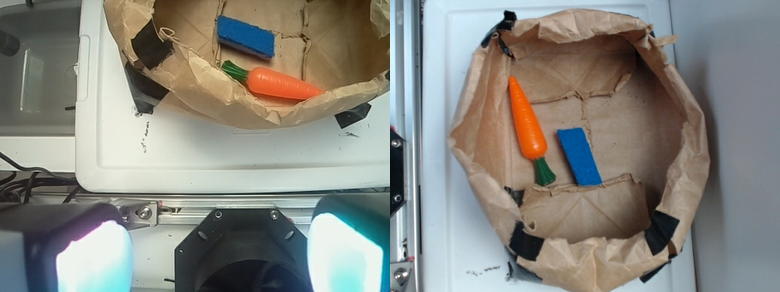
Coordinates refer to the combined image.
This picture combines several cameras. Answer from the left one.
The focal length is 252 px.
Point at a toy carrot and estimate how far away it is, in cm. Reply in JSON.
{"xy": [283, 84], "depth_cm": 27.0}
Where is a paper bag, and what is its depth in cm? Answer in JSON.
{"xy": [207, 93], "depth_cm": 17.1}
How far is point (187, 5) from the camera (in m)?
0.30
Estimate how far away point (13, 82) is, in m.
0.36
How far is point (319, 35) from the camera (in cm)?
29.0
